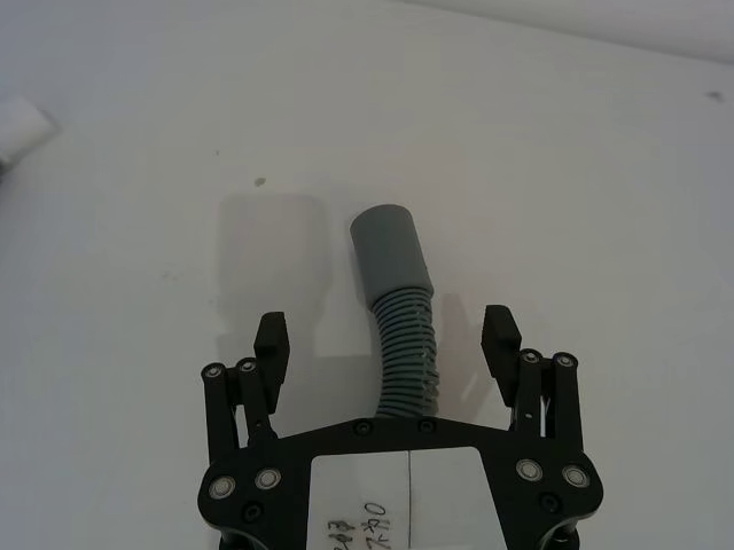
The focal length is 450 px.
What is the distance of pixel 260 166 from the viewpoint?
21.7 cm

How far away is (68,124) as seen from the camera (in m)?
0.218

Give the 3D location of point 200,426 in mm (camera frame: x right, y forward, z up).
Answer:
(-64, 169, -57)

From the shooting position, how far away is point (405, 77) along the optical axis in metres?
0.247

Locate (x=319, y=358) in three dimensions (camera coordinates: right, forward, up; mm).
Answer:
(-20, 183, -34)

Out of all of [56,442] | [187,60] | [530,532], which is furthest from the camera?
[187,60]

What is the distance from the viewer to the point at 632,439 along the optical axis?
17.9cm

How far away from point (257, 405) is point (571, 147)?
203 millimetres

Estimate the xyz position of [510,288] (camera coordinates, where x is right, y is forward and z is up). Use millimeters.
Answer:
(63, 202, -6)

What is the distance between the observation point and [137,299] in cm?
18.6

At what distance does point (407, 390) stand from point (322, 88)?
16.7 cm

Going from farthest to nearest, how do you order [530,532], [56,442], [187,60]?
[187,60] → [56,442] → [530,532]

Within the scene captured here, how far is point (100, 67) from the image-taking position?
23.4cm

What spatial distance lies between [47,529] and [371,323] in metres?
0.134

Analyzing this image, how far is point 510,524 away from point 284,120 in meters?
0.202

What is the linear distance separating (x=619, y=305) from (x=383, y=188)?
0.121m

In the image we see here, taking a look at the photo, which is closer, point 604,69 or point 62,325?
point 62,325

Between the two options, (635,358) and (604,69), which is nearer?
(635,358)

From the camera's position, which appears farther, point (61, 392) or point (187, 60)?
point (187, 60)

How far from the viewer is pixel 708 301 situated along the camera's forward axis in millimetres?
206

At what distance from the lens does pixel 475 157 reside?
0.229 metres

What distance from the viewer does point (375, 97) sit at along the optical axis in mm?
240

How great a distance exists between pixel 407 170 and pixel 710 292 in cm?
15.3
